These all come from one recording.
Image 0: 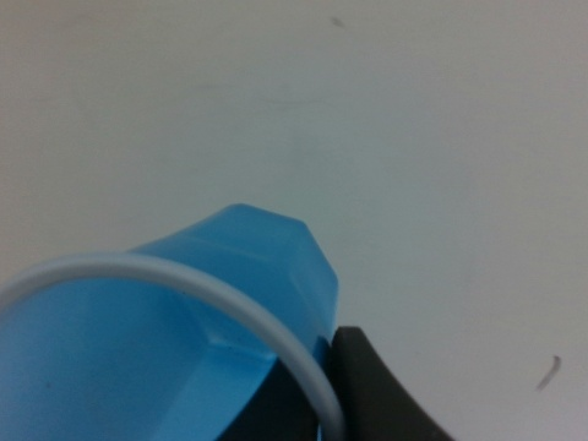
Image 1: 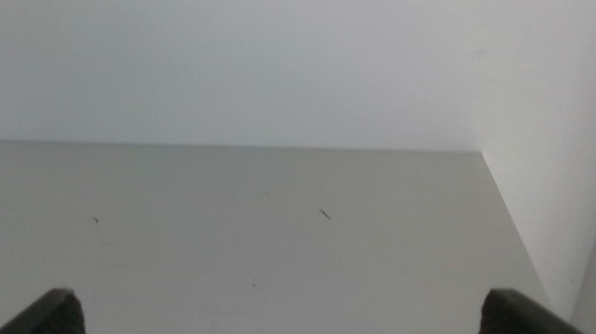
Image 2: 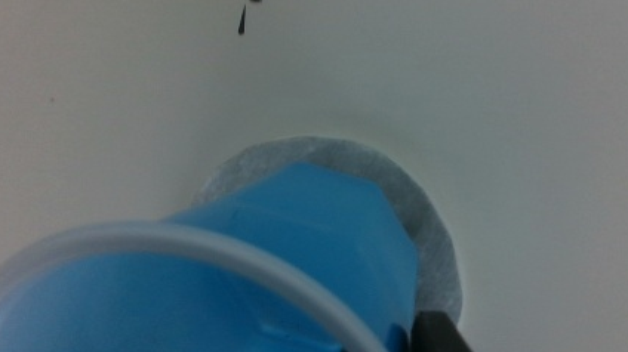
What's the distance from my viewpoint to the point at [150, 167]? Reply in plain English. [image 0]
Roughly 28.5 cm from the viewpoint.
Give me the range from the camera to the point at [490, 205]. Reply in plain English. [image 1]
Roughly 63.2 cm.
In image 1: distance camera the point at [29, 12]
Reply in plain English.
Its depth is about 61.6 cm.
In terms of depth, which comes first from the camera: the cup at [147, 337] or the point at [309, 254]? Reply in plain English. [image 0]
The cup at [147, 337] is closest.
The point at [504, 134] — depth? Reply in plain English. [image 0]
It's roughly 26.1 cm from the lens.
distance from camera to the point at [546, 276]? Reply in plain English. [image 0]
It's 26.7 cm away.
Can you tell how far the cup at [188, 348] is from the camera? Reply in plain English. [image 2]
Maybe 16.0 cm.
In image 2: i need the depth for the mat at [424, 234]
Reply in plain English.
Maybe 17.1 cm.
